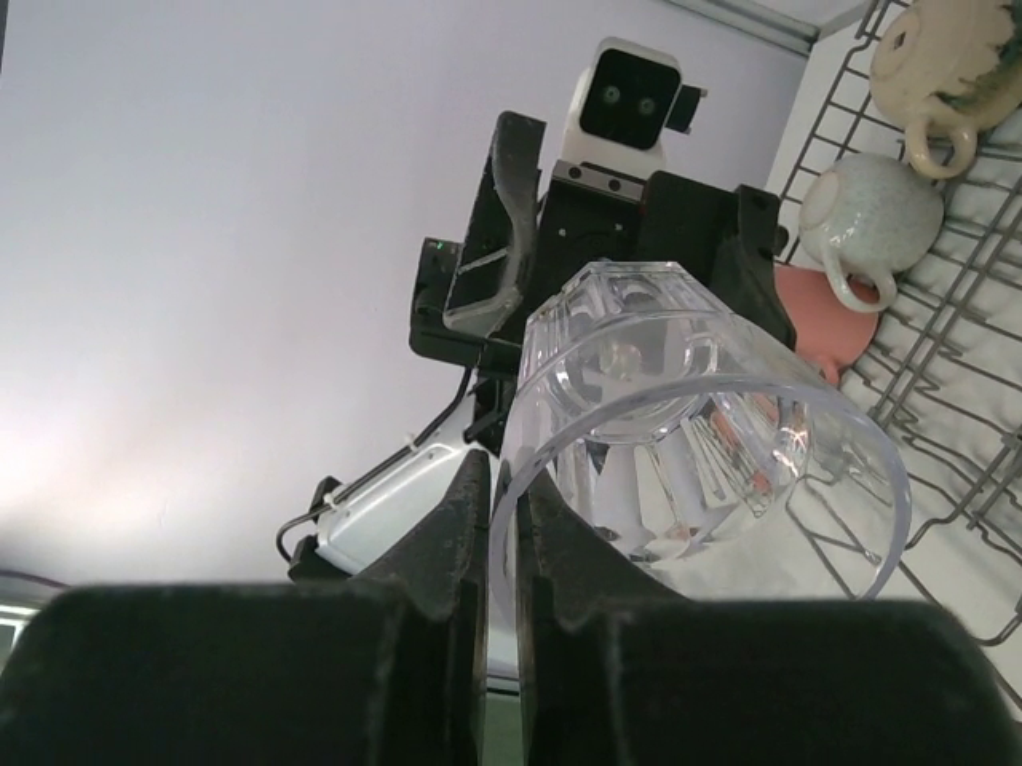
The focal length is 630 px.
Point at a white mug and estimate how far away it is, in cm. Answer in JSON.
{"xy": [871, 216], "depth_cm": 48.3}
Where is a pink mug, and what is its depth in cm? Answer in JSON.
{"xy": [835, 334], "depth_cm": 54.1}
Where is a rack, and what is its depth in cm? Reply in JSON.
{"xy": [938, 375], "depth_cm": 47.5}
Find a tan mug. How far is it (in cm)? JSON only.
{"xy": [946, 72], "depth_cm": 43.9}
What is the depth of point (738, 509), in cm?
15.9
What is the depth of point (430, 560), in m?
0.083
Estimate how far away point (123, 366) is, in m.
0.840
